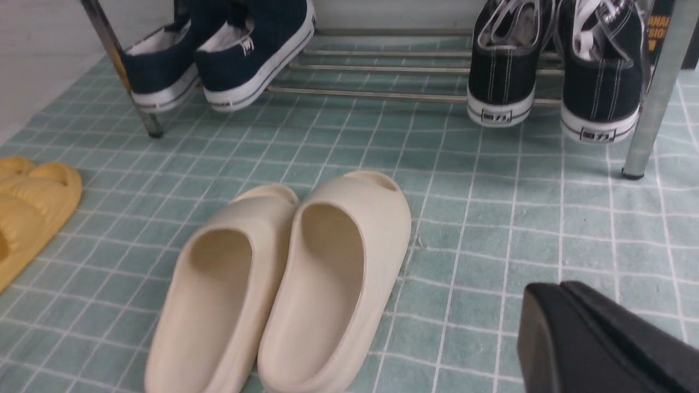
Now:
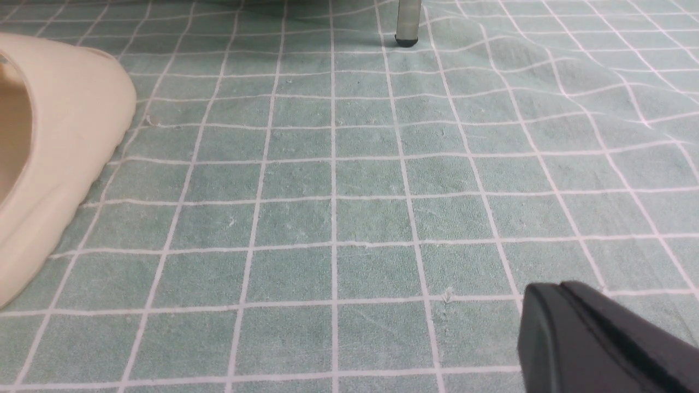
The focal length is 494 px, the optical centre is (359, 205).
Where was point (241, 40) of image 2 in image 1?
[484, 160]
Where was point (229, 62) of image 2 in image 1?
[475, 185]
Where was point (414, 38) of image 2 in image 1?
[640, 174]
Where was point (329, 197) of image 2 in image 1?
hidden
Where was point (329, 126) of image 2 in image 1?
[556, 265]
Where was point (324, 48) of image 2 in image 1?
[555, 175]
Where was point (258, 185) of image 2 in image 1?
[500, 317]
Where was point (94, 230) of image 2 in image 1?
[392, 336]
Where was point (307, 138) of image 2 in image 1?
[538, 276]
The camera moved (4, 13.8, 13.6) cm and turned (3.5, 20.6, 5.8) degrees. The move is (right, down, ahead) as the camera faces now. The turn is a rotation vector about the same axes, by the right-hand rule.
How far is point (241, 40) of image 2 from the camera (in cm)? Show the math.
In image 1: (484, 160)
Lens distortion: small
Corrected for the turn = (484, 160) rotated by (-3.5, -20.6, -5.8) degrees = (300, 188)
Disparity in y = 188 - 40 = 148 px
Pixels from centre = 188 - 205 = -17 px
Depth = (focal length * move down - pixels from centre * move ahead) / disparity = (494 * 13.8 - (-17) * 13.6) / 148 = (6817.2 - (-231.2)) / 148 = 7048.4 / 148 = 47.6 cm
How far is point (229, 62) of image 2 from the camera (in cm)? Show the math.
In image 1: (475, 185)
Lens distortion: small
Corrected for the turn = (475, 185) rotated by (-3.5, -20.6, -5.8) degrees = (294, 213)
Disparity in y = 213 - 62 = 151 px
Pixels from centre = 213 - 205 = 8 px
Depth = (focal length * move down - pixels from centre * move ahead) / disparity = (494 * 13.8 - 8 * 13.6) / 151 = (6817.2 - 108.8) / 151 = 6708.4 / 151 = 44.4 cm
